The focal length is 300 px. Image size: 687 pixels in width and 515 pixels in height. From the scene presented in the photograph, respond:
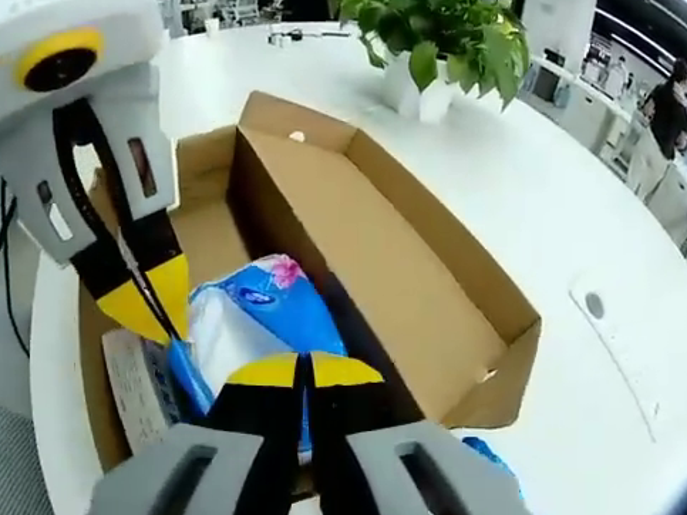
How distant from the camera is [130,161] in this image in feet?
0.31

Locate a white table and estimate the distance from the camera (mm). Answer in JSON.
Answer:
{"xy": [517, 191], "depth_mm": 404}

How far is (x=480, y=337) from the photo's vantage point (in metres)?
0.21

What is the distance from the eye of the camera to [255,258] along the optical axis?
0.886 feet

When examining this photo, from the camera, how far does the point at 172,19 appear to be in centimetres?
121.1

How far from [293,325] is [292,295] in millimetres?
17

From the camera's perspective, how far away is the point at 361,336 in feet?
0.51

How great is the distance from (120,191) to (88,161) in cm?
41.5

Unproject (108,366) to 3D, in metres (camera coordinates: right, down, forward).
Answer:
(-0.135, 0.071, 0.130)

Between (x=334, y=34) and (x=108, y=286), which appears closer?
(x=108, y=286)

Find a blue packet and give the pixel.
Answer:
(495, 458)

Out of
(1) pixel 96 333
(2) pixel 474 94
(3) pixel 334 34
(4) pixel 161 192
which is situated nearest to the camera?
(4) pixel 161 192

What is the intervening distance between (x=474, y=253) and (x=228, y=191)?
0.26 m

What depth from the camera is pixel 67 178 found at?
77 millimetres

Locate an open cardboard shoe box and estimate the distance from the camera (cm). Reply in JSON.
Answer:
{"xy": [403, 262], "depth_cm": 22.9}

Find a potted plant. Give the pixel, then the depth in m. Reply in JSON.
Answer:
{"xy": [438, 20], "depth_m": 0.327}

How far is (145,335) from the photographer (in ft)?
0.38

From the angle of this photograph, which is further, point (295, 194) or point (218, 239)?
point (218, 239)

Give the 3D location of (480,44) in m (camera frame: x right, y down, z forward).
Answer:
(0.225, -0.313, 0.341)

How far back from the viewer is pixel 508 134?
53.9 centimetres

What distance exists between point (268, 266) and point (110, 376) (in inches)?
4.78
